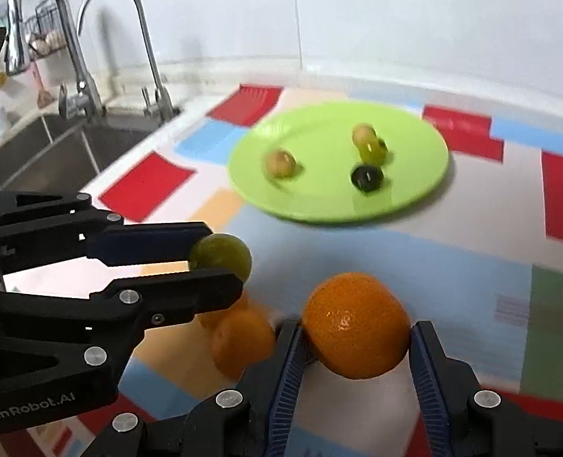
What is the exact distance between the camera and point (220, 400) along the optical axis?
0.079 meters

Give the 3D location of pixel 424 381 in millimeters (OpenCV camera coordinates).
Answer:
(38, 43, 88)

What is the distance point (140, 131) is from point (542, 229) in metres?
0.596

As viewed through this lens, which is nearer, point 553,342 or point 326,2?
point 553,342

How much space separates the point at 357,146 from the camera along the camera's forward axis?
34.9cm

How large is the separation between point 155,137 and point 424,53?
38.5cm

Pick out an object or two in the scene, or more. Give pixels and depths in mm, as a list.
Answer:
- sink [55, 159]: 667 mm
- lime green plate [410, 188]: 287 mm

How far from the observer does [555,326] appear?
0.181 m

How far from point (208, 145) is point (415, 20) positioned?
11.65 inches

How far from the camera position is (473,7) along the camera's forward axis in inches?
12.08

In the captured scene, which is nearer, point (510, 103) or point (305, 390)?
point (305, 390)

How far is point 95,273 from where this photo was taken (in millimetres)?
300

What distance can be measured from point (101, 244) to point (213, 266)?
0.054 m

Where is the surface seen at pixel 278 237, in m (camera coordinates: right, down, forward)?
(-0.002, 0.007, 0.294)

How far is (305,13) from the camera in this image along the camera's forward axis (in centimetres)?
42.6

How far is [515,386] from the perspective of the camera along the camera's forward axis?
162mm

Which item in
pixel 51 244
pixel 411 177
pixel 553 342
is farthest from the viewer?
pixel 411 177

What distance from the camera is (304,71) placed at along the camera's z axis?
0.477 metres
